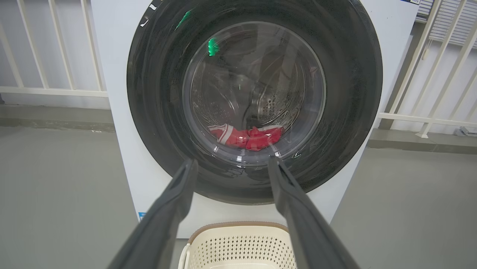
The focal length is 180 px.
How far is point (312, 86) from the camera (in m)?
0.380
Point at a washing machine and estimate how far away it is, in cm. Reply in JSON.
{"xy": [247, 80], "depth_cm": 41.1}
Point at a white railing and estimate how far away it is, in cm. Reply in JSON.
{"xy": [98, 92], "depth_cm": 99.8}
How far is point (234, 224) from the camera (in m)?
0.489
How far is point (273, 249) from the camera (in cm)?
50.4
